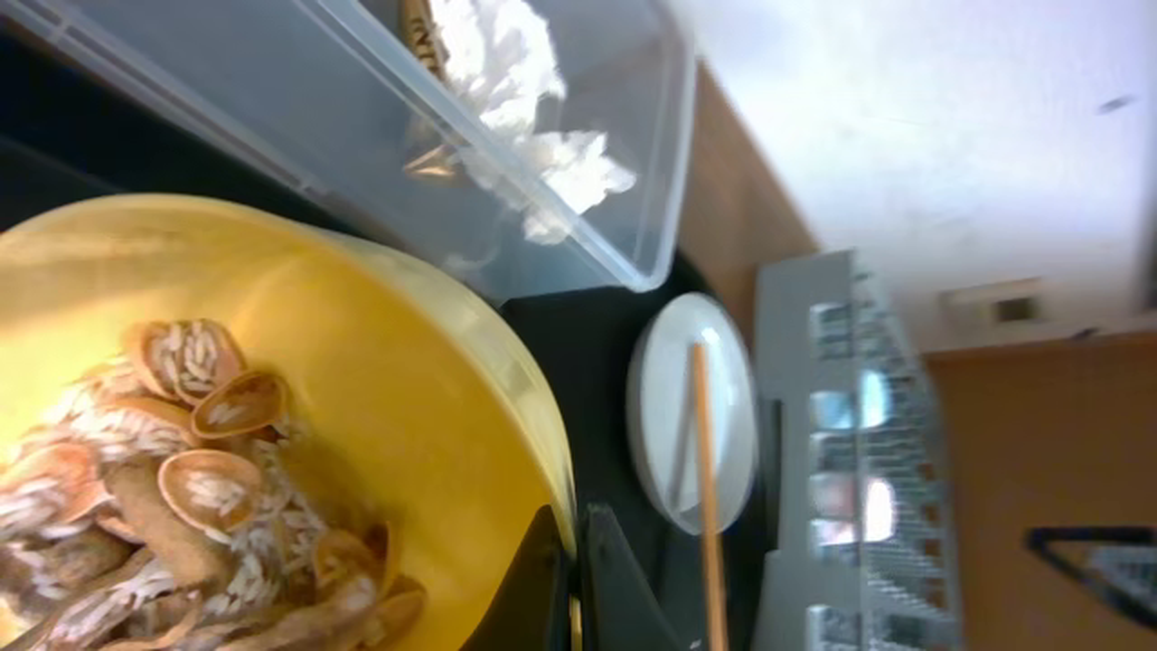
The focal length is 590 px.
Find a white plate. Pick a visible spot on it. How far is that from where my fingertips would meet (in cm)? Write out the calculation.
Where the fingertips would meet: at (574, 534), depth ≈ 9.5 cm
White plate: at (693, 319), depth ≈ 49.5 cm
Ahead = object depth - fingertip depth = 49.5 - 9.5 = 40.0 cm
Right of the fingertips ≈ 9.6 cm
Down from the fingertips ≈ -4.0 cm
Total distance = √(ahead² + right² + down²) = √(40.0² + 9.6² + (-4.0)²) = 41.3 cm
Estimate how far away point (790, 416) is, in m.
0.571
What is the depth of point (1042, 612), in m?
0.780
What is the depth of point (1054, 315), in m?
0.950
